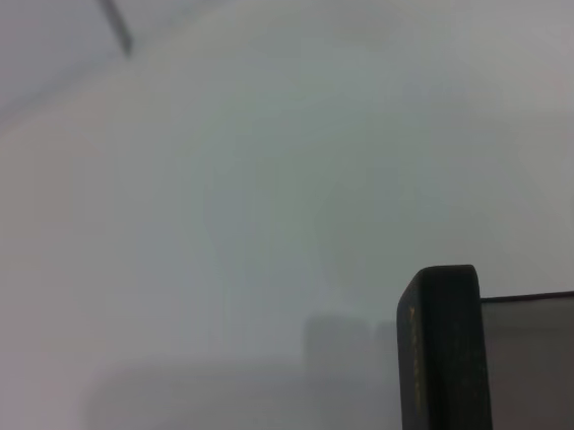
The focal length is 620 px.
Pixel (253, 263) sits 317 mm from the camera.
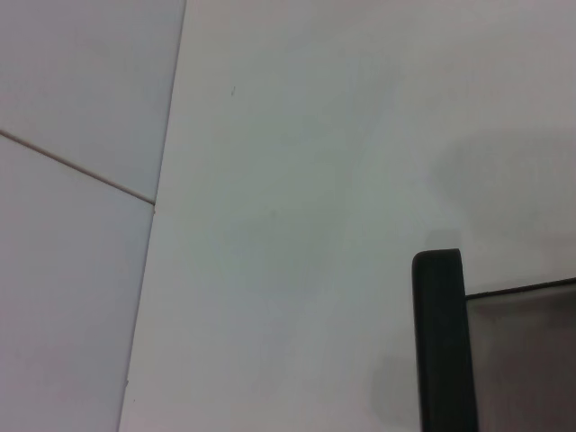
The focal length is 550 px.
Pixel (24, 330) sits 328 mm from the camera.
